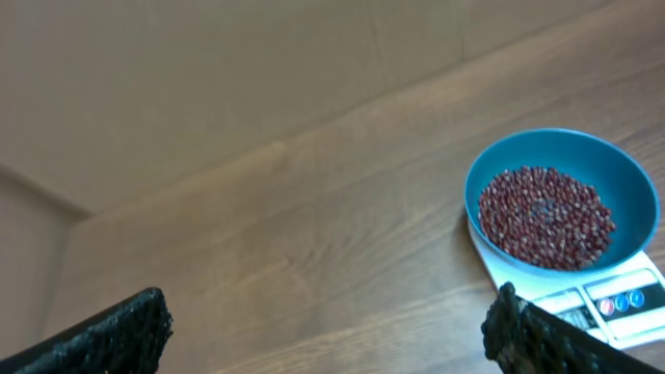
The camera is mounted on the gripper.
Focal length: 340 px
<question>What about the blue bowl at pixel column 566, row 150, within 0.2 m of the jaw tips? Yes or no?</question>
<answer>No.</answer>
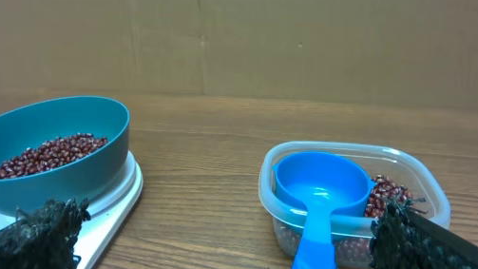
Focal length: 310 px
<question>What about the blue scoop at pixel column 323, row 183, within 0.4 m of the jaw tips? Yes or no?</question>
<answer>Yes.</answer>
